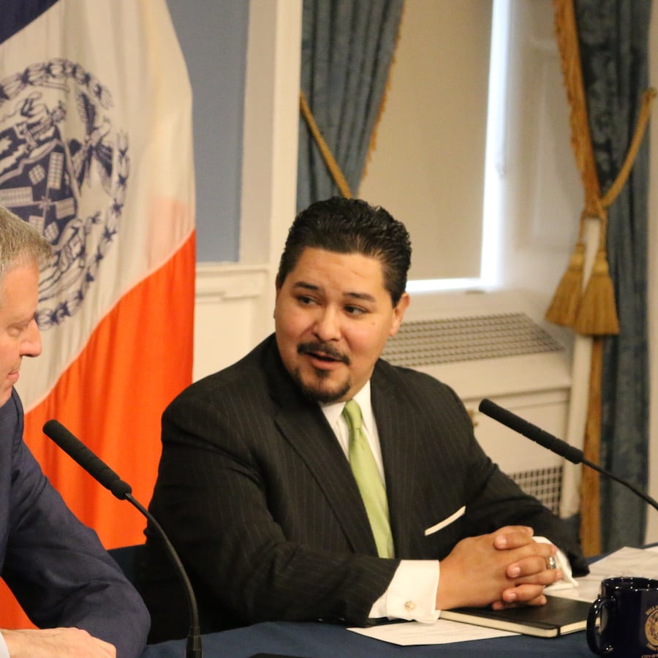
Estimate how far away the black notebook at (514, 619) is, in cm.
457.1
